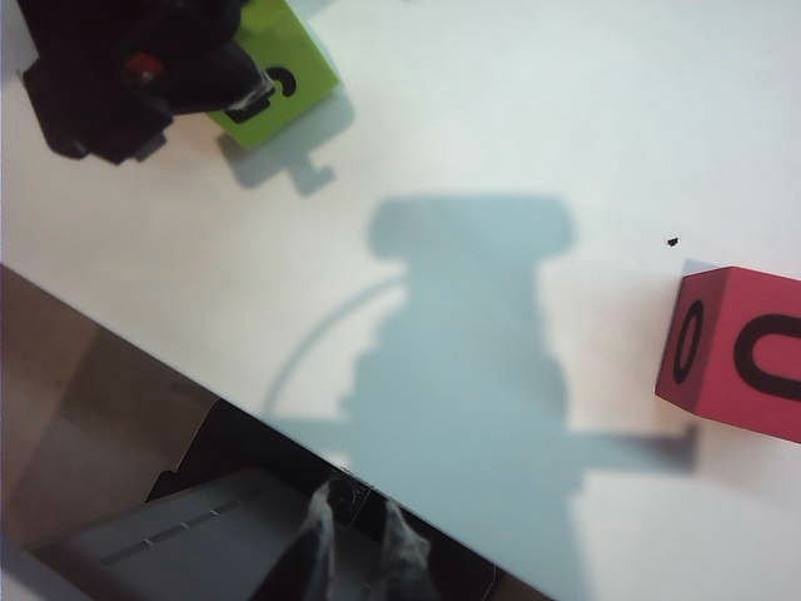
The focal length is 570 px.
Left of the end effector or right of it, where's the red block at pixel [730, 369]?
right

Is the lime green block at pixel [270, 34] at a distance of less than 8 cm from the tips of the gripper fingers? Write 1 for yes and 0 for no.
0

How far does the camera sit from the red block at pixel [730, 369] (cm)? No need to be exact.
18

